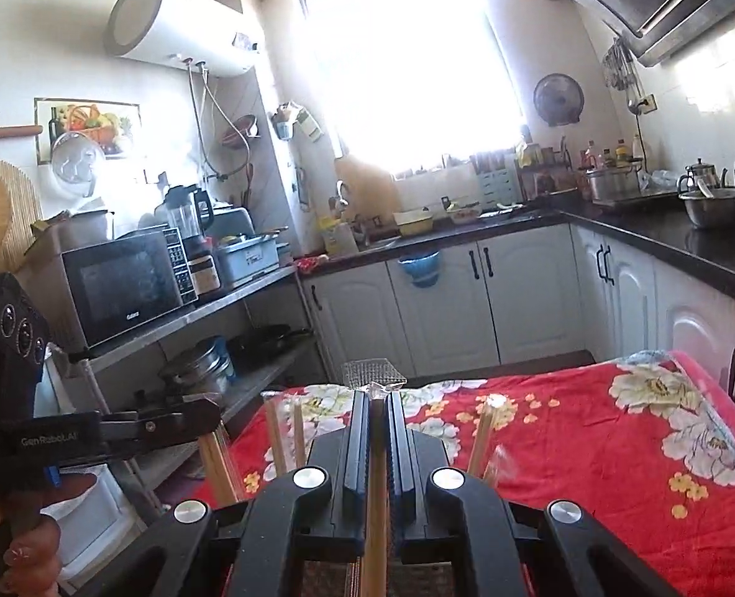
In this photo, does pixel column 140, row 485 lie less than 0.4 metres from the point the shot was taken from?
no

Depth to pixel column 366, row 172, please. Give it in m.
2.16 metres

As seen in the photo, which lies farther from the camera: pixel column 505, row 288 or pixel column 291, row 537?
pixel column 505, row 288

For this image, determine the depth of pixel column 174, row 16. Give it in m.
1.14 metres

